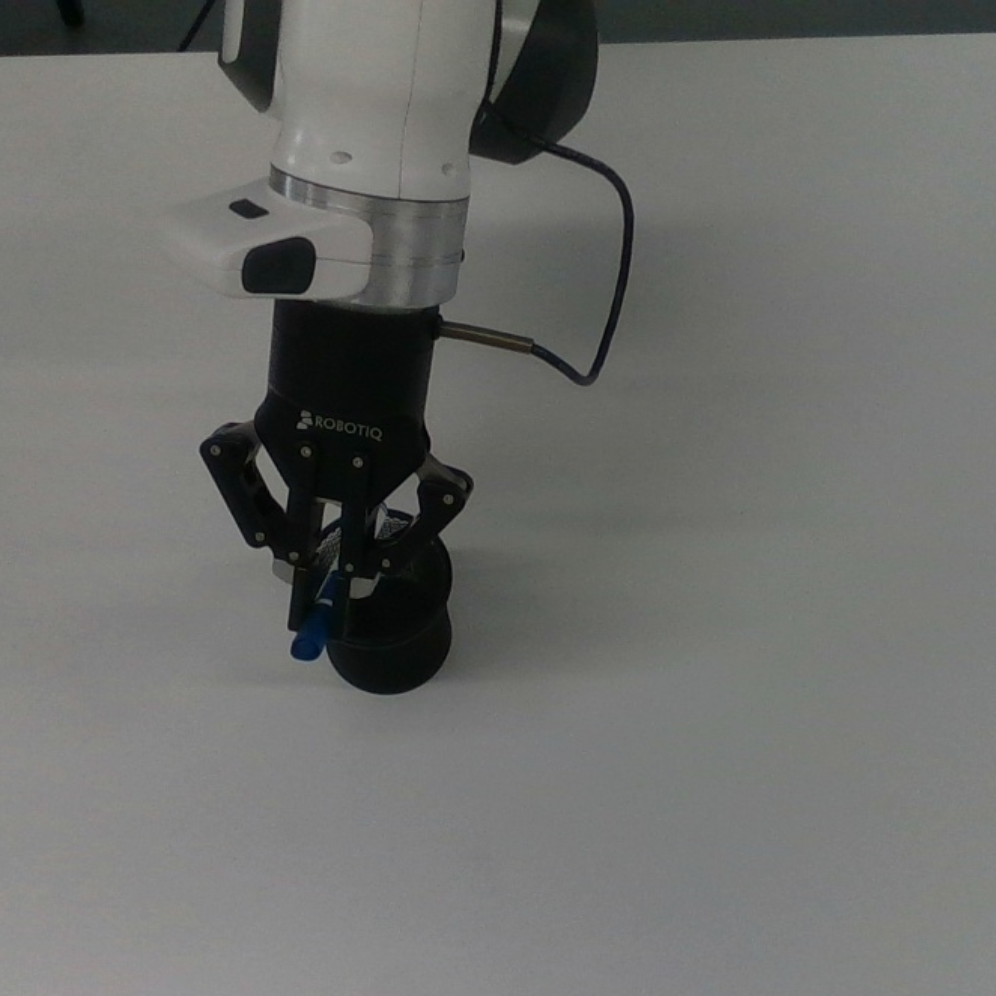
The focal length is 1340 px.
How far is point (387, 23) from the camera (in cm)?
53.0
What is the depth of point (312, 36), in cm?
54.1
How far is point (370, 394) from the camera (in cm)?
60.0
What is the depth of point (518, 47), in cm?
63.5
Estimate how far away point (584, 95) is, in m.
0.672
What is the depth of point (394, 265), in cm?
57.2
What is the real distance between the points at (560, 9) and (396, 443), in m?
0.222
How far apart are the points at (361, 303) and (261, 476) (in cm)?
12.2
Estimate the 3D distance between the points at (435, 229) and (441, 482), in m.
0.125
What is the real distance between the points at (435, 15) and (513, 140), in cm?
13.8
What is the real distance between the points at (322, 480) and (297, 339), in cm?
7.7
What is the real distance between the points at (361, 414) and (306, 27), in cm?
16.3
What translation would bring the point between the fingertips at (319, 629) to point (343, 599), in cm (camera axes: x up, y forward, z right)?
1.6, -2.1, 1.5
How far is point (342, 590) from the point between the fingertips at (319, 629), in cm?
3.4
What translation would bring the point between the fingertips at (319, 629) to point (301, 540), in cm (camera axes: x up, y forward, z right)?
4.5, -3.1, -0.4
